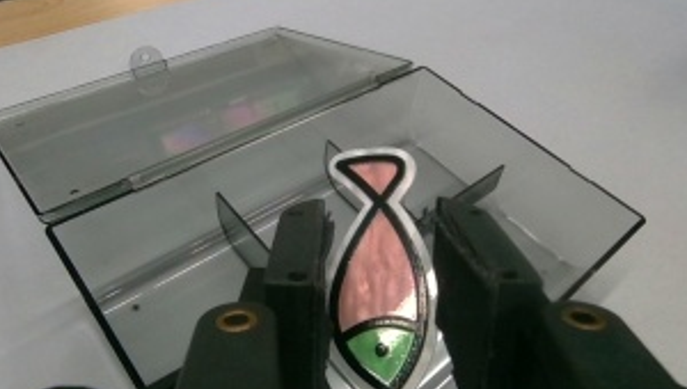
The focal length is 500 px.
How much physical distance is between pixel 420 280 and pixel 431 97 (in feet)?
0.570

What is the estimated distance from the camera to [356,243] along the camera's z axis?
0.311 feet

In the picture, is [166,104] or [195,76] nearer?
[166,104]

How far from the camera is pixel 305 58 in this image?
0.321 m

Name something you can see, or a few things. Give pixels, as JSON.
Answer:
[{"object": "smoky clear plastic compartment box", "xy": [575, 184]}]

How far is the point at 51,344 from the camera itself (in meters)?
0.174

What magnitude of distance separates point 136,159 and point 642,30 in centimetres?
40.6

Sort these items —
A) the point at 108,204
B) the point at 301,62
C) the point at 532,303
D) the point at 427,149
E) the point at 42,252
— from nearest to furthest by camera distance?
the point at 532,303, the point at 108,204, the point at 42,252, the point at 427,149, the point at 301,62

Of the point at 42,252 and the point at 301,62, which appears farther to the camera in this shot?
the point at 301,62

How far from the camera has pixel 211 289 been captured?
0.643 feet

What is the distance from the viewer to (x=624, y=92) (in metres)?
0.347

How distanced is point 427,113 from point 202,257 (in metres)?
0.133

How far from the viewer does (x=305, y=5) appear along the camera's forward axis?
37.3 cm

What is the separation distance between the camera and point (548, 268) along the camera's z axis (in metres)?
0.227

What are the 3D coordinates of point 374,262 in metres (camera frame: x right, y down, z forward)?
(0.006, 0.013, 0.093)

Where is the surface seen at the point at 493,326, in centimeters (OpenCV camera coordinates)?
(2.2, 2.0, 7.3)

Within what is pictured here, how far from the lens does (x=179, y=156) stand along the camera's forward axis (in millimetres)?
186

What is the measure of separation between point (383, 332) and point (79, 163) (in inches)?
7.91
